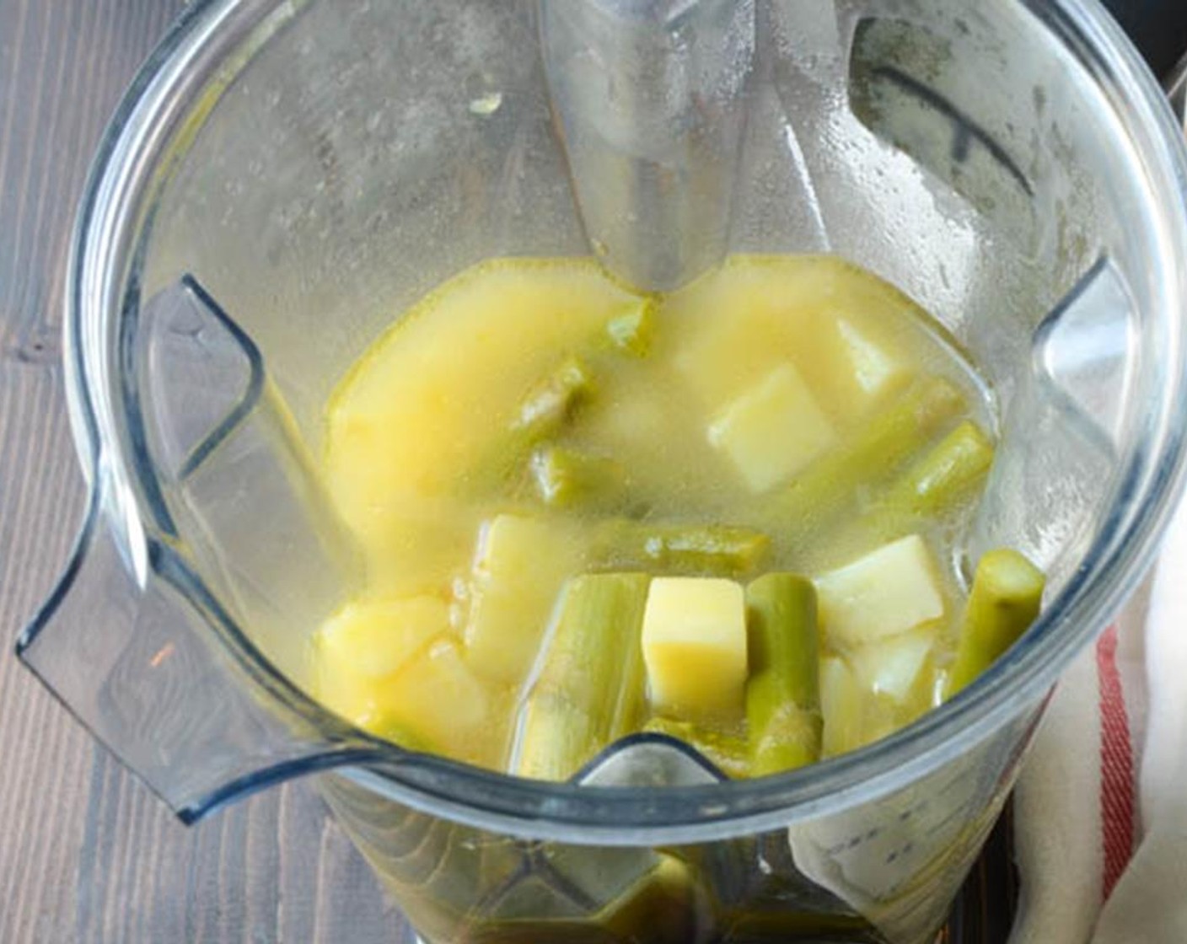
A ruler laid along the diced potato chunk located at x=514, y=592 would read about 29 mm.
The physical width of the asparagus spear located at x=582, y=676 comes out to 15 mm.
The z-distance from the camera to the diced potato chunk located at x=514, y=592 is 536 mm.
In camera coordinates, the asparagus spear located at x=582, y=676 has a depth of 518 mm.
